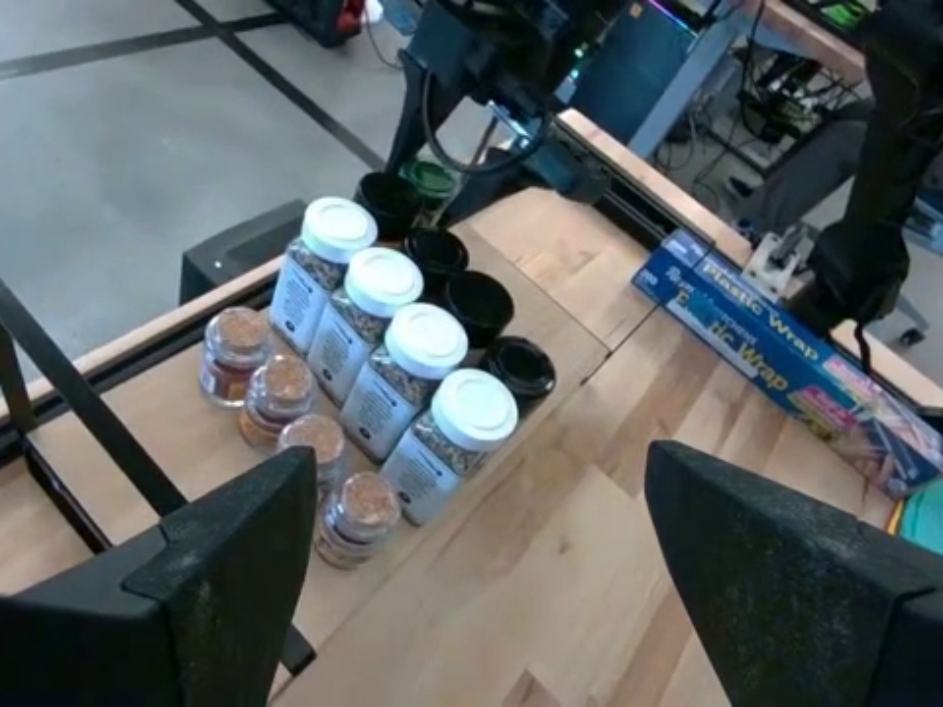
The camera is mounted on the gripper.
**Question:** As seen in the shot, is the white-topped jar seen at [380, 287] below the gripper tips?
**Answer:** no

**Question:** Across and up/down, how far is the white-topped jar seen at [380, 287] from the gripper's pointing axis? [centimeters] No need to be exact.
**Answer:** 3 left, 3 down

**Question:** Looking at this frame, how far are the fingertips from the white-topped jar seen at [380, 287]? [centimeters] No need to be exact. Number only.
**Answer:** 26

